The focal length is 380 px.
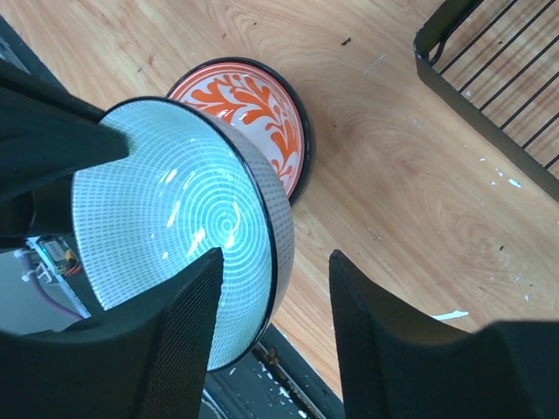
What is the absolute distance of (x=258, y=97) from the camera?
27.4 centimetres

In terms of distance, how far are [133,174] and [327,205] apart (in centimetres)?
16.6

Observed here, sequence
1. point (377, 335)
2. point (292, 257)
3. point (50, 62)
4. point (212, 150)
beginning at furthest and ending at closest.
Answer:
point (50, 62) > point (212, 150) > point (292, 257) > point (377, 335)

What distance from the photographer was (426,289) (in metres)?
0.277

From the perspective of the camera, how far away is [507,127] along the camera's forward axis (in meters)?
0.252

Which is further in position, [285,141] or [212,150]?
[285,141]

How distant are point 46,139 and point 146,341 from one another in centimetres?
10.8

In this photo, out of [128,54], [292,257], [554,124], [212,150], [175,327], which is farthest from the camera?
[128,54]

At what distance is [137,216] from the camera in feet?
0.599

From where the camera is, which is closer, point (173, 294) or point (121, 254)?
point (173, 294)

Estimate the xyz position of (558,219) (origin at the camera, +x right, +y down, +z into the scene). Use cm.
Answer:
(18.6, 0.7, 24.2)

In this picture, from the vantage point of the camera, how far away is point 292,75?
1.004 feet

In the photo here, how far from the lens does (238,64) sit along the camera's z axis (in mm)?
246

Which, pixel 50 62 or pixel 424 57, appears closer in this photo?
pixel 424 57

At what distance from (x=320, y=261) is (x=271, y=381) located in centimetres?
11.8

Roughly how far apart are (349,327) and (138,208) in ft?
0.414

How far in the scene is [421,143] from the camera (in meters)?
0.272

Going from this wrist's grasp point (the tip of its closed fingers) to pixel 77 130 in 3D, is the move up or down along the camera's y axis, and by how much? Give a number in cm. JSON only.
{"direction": "up", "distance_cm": 4.9}

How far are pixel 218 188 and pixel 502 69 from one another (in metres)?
0.214

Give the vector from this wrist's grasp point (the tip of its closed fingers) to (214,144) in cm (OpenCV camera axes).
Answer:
(-2.6, -4.6, 1.2)

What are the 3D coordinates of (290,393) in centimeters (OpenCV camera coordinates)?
(1.0, 15.9, 32.5)

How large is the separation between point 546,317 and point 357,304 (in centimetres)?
23.4

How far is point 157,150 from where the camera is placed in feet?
0.556

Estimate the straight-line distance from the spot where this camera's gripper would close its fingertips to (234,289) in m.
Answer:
0.031

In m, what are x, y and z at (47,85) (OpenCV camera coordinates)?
(-0.087, -0.047, 0.143)

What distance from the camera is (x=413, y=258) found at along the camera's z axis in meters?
0.279

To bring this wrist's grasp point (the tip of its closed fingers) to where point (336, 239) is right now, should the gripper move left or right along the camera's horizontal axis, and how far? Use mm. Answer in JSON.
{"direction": "right", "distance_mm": 48}
